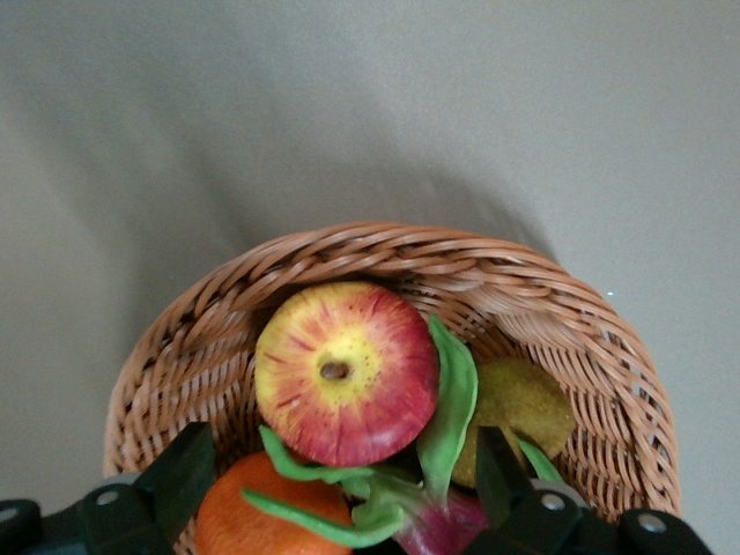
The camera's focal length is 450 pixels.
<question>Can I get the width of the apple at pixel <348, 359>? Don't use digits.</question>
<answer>Sixty-six millimetres</answer>
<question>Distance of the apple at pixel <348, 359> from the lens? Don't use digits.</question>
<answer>One hundred fifty-eight millimetres</answer>
